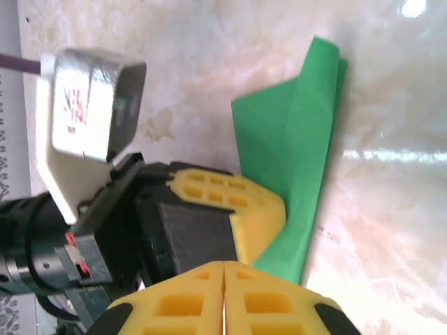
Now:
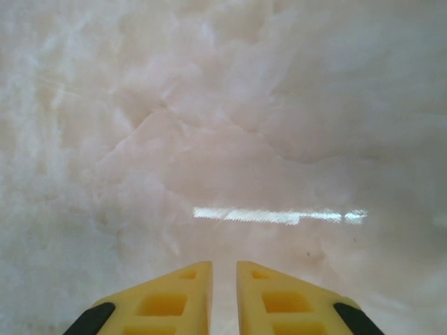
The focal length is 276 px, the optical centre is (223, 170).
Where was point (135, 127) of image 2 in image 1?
out of view
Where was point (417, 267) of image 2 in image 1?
out of view
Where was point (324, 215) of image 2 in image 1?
out of view
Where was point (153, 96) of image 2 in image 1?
out of view
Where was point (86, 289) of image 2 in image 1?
[183, 69]
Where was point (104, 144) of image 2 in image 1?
out of view
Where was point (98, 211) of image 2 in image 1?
out of view
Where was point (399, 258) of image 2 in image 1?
out of view
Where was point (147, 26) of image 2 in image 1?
out of view
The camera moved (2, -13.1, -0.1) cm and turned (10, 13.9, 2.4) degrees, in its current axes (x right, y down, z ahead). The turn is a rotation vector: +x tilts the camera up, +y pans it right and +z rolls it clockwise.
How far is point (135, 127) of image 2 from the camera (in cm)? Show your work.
In image 1: out of view, so can't triangulate
Estimated depth ~ 19.3 cm
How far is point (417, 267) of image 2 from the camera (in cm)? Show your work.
In image 1: out of view, so can't triangulate
Estimated depth ~ 11.0 cm
